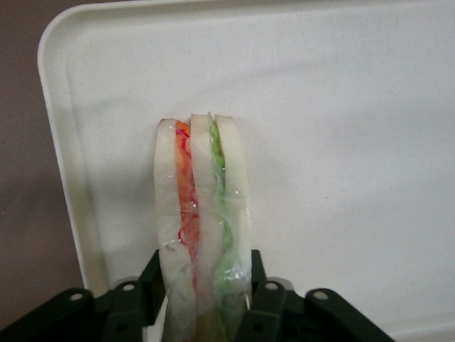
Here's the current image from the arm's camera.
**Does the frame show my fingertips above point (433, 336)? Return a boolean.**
true

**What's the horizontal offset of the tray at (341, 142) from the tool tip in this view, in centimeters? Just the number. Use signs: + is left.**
-9

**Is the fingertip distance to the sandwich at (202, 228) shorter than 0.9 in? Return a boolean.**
false

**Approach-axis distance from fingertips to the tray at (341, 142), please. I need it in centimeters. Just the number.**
4

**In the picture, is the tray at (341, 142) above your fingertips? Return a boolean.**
true

